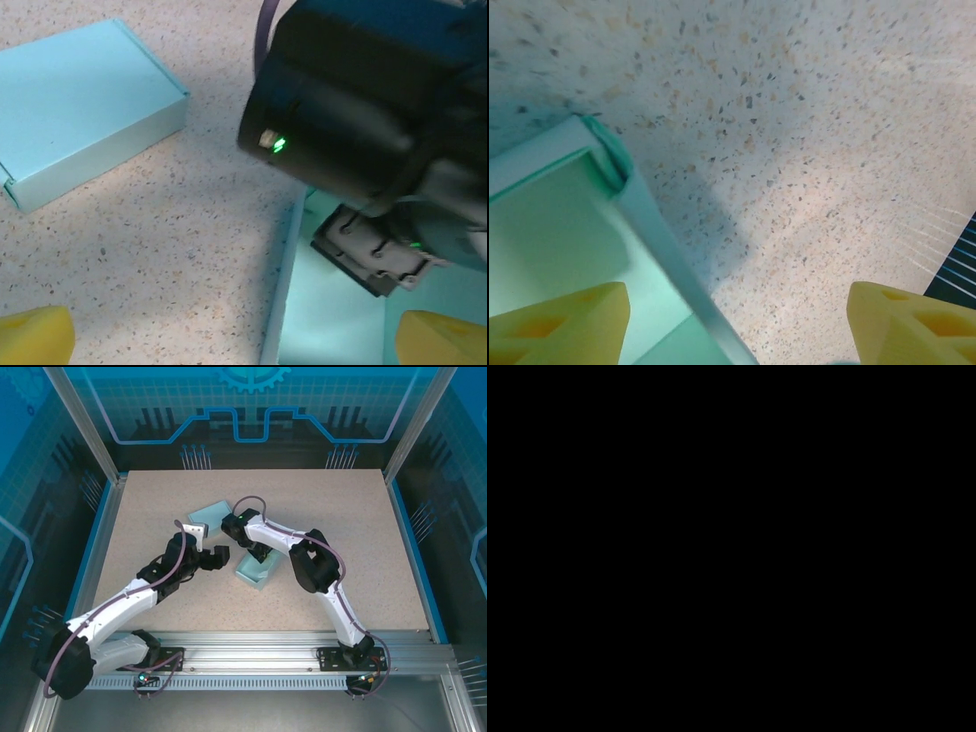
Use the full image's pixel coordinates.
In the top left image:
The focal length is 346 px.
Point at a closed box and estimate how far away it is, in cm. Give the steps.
Position in the image: (62, 107)
Edges: (34, 41), (104, 171)
Size in the image = √((104 − 34)² + (171 − 41)²) = 148 px
Actual size ≈ 11.3 cm
Depth = focal length × actual size ÷ size in the image = 346 × 11.3 ÷ 148 = 26.4 cm
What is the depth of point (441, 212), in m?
0.120
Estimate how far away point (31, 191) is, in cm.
22.7
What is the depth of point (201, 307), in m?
0.249
